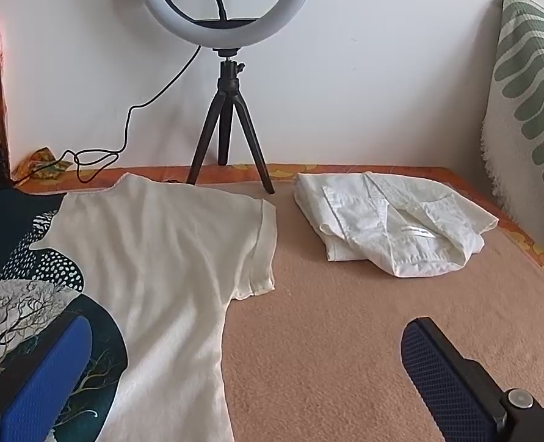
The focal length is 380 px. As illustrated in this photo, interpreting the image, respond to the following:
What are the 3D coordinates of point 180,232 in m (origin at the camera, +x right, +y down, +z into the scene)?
(-0.108, 0.014, 0.435)

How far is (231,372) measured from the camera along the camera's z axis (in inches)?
10.88

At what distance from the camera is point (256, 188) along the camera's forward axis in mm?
568

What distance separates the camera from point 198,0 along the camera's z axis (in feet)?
1.661

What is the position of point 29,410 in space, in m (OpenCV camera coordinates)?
(-0.052, 0.043, 0.062)

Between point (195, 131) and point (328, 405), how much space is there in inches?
19.92

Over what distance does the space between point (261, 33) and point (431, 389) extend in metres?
0.469

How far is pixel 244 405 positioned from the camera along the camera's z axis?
0.823 ft

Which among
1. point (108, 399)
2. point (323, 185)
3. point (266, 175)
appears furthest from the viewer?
point (266, 175)

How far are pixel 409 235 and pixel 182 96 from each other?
0.421m

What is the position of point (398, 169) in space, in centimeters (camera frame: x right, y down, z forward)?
(25.6, -10.1, 71.8)

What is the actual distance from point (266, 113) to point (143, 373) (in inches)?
19.31

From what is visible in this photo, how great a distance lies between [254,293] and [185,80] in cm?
39.2

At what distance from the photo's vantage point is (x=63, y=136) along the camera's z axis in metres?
0.584

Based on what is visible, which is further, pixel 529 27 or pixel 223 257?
pixel 529 27

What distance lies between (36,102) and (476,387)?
2.293ft

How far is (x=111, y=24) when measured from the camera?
50.0cm

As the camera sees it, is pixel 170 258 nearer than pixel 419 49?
Yes

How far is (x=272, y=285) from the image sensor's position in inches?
14.61

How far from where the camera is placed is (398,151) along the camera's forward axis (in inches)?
28.11

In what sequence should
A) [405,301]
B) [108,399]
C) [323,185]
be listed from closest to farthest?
[108,399] → [405,301] → [323,185]

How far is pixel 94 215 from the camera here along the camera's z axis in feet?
1.487

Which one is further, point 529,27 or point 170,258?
point 529,27
